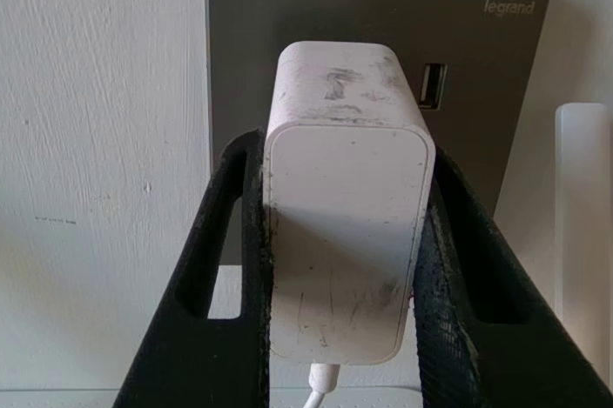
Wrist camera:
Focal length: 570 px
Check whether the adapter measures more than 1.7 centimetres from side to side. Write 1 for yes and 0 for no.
1
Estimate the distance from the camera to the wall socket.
15 centimetres
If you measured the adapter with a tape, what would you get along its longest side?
7 centimetres
